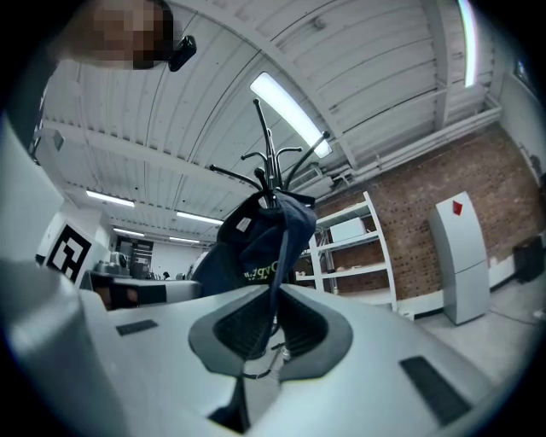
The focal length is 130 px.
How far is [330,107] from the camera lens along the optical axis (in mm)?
1221

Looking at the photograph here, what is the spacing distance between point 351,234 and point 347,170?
1.139 metres

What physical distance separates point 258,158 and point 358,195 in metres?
1.946

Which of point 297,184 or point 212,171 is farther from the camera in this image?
point 297,184

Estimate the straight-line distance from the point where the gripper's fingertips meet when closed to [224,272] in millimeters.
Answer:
107

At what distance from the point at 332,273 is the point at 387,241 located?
1.113 metres

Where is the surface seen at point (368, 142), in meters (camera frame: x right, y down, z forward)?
(1.593, -1.341, 1.694)

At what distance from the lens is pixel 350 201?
228.6 centimetres

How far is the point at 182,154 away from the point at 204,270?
88.74 inches

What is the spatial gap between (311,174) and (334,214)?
836mm

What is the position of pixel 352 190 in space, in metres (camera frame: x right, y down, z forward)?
(1.551, -0.603, 2.274)

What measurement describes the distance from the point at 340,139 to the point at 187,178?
2.680m

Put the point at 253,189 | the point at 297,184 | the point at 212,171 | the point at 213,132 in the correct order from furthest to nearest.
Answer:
the point at 253,189
the point at 297,184
the point at 212,171
the point at 213,132

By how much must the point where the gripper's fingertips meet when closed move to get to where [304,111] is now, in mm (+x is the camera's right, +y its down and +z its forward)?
(300, -1116, 902)

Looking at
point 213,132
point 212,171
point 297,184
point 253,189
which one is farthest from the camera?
point 253,189

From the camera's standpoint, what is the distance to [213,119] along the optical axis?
126.6 cm

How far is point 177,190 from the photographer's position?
2.407 meters

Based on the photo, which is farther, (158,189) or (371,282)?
(158,189)

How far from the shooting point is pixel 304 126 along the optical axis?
3.784ft

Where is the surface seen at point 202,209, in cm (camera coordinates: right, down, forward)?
(-198.4, -33.2, 333.3)

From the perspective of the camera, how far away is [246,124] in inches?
55.27

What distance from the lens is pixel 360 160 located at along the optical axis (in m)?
2.123

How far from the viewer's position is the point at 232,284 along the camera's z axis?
177 mm

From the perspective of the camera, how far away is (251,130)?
4.899ft

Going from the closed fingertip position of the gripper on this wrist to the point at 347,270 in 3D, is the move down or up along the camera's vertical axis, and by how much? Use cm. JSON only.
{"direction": "down", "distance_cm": 64.7}

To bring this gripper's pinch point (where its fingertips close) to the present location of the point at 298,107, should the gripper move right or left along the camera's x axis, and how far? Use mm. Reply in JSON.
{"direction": "right", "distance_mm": 233}

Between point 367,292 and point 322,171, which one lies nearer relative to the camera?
point 367,292
